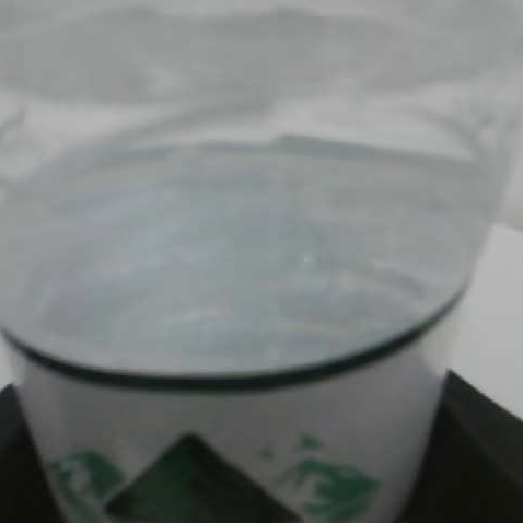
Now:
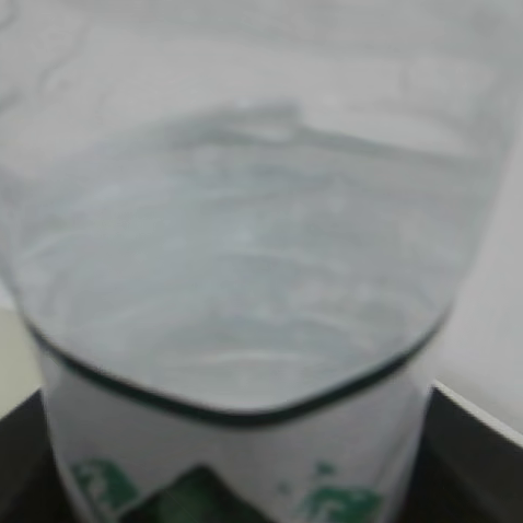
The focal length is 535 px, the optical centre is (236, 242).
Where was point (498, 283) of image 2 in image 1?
out of view
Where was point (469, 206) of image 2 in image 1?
out of view
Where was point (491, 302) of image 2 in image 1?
out of view
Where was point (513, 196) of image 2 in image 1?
out of view
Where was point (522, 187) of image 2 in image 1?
out of view
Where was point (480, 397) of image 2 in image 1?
out of view
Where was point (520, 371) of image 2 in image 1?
out of view
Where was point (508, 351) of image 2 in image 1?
out of view
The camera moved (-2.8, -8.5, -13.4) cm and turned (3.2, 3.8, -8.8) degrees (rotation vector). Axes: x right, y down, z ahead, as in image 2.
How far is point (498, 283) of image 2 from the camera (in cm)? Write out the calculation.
Match in image 1: out of view, so can't triangulate
Estimated depth ≈ 39.0 cm
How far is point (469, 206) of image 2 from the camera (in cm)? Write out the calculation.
Match in image 1: out of view, so can't triangulate
Estimated depth ≈ 38.0 cm
